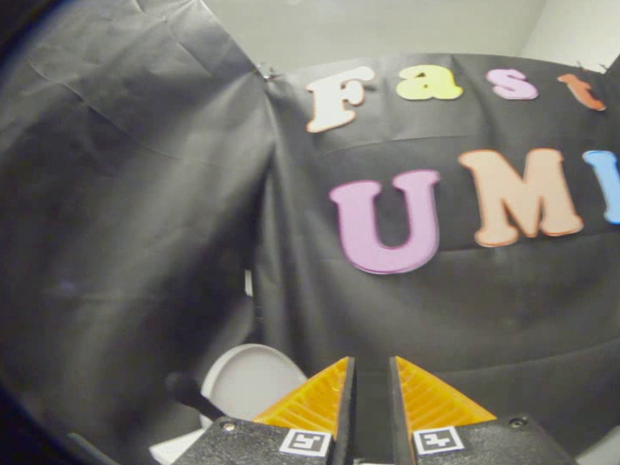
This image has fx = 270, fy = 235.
point (425, 146) distance to camera = 675 mm
point (176, 347) distance to camera = 512 mm
point (366, 272) distance to camera = 650 mm
point (398, 180) distance to camera = 679 mm
point (368, 84) distance to camera = 809 mm
point (344, 128) distance to camera = 795 mm
point (583, 119) range from camera = 480 mm
true distance point (398, 180) to point (344, 128) = 278 mm
